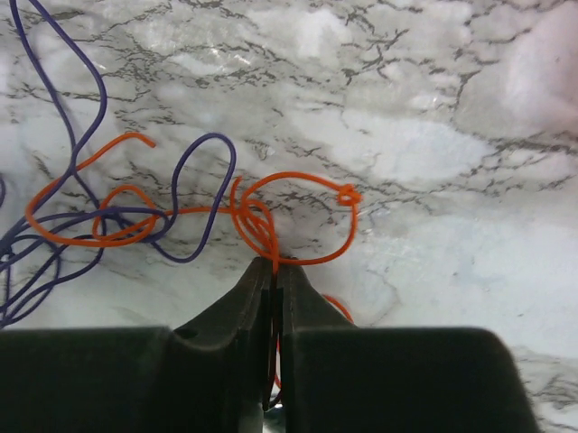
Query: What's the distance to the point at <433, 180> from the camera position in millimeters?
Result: about 139 millimetres
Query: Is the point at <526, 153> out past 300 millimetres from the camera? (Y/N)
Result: N
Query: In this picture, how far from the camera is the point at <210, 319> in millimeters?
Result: about 82 millimetres
